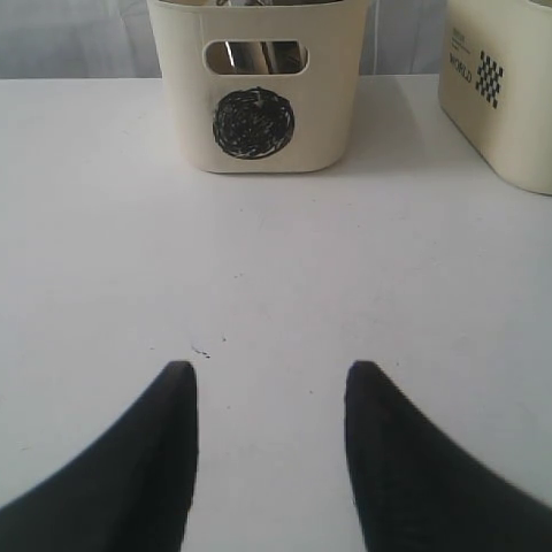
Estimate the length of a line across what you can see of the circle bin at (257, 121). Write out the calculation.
True span ~ 15.5 cm
Edge pixels: (165, 86), (355, 86)
Span in the image = 355 - 165 = 190 px
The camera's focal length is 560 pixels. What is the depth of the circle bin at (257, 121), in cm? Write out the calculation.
Depth = focal length * true span / span in the image = 560 * 15.5 / 190 = 45.7 cm
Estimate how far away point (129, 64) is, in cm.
75.1
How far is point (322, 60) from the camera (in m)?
0.428
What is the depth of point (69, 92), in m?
0.664
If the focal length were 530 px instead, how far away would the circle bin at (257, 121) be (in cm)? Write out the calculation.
Depth = focal length * true span / span in the image = 530 * 15.5 / 190 = 43.2 cm
